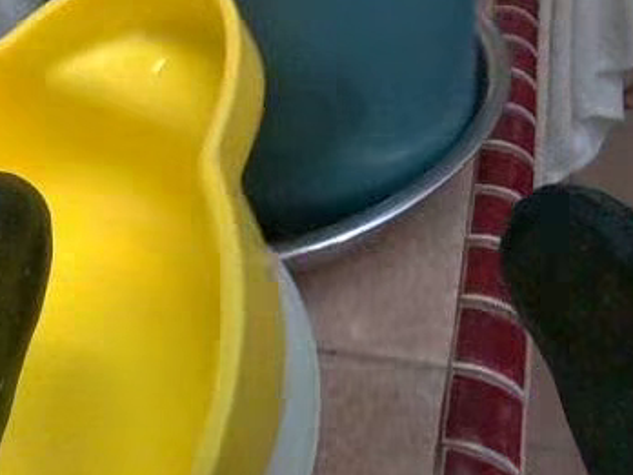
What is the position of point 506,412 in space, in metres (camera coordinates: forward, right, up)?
(0.173, 0.041, -0.038)

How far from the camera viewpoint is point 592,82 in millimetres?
840

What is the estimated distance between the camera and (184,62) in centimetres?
13.6

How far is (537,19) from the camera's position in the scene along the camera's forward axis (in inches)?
11.19

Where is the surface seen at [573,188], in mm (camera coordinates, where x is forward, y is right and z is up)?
(97, 32, 6)

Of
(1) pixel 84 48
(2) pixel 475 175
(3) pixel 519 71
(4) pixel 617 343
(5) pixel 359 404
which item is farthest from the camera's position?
(3) pixel 519 71

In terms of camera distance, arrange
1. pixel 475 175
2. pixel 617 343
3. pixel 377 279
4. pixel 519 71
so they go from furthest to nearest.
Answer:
1. pixel 519 71
2. pixel 475 175
3. pixel 377 279
4. pixel 617 343

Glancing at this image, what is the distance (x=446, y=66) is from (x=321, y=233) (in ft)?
0.172

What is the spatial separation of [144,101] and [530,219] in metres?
0.077

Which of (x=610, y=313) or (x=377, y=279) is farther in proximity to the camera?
(x=377, y=279)

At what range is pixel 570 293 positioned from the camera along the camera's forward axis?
0.092 m

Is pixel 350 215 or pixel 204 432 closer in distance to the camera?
pixel 204 432

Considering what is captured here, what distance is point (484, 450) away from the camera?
16.6 centimetres

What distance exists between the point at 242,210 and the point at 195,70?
3.8cm

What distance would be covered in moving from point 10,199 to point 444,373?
0.384 ft

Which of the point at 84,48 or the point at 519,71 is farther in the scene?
the point at 519,71

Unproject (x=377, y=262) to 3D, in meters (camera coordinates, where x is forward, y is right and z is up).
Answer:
(0.201, 0.016, -0.006)

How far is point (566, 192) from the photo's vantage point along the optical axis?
96 mm

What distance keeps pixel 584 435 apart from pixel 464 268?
0.108 metres

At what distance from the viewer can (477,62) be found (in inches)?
8.23

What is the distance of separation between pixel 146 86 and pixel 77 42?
0.016 m

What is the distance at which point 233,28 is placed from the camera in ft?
0.386

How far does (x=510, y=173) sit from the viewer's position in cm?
22.2
